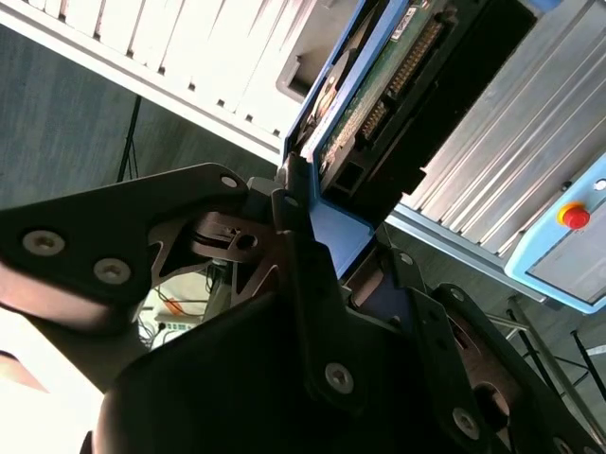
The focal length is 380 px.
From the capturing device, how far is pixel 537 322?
1.826 metres

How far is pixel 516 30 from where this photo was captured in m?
0.098

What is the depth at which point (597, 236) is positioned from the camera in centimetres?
53.9

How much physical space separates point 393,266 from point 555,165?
523 mm

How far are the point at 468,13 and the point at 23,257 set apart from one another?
0.116 metres

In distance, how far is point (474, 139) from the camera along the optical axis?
19.67 inches

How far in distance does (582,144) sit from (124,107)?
51.82 inches

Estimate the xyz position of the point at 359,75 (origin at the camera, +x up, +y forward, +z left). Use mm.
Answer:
(57, 142, -22)

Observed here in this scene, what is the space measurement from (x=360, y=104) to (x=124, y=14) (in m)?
0.421

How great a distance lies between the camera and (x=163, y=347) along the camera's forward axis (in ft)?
0.210

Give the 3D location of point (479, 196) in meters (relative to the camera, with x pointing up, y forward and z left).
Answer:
(0.042, 0.544, -0.259)

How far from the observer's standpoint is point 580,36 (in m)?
0.434

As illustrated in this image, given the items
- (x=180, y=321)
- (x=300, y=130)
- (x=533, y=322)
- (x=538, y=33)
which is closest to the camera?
(x=300, y=130)

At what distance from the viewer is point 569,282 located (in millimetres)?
584

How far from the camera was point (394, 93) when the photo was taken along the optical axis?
112 mm

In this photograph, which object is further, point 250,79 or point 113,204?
point 250,79

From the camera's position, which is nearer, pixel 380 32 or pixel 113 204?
pixel 113 204
